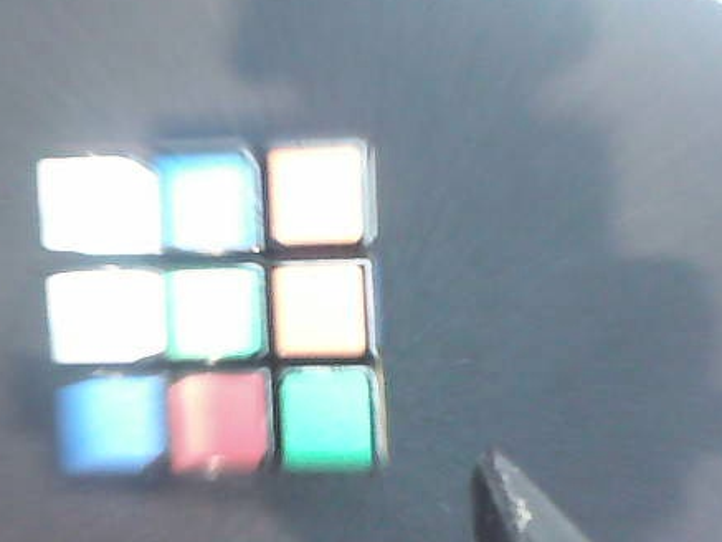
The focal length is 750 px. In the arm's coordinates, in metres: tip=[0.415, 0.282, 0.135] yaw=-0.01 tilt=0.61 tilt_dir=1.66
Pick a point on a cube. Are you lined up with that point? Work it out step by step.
Cube: at (212, 308)
Going straight down, the gripper lands at: (245, 400)
Error right in the image ≈ -0.006 m
Error up in the image ≈ 0.017 m
Image right, in the arm's axes = (cos(yaw), sin(yaw)) = (cos(-0.01), sin(-0.01)) = (1.000, -0.010)
Image up, in the arm's axes = (-sin(yaw), cos(yaw)) = (0.010, 1.000)
Move = error right × image right + error up × image up = -0.006 × (1.000, -0.010) + 0.017 × (0.010, 1.000) = (-0.006, 0.017) m
Target = tip + move = (0.415, 0.282) + (-0.006, 0.017) = (0.409, 0.299) m
Length of the move = √((-0.006)² + 0.017²) = 0.018 m
Lined up (within 0.02 m)? 0.018 < 0.02, so yes
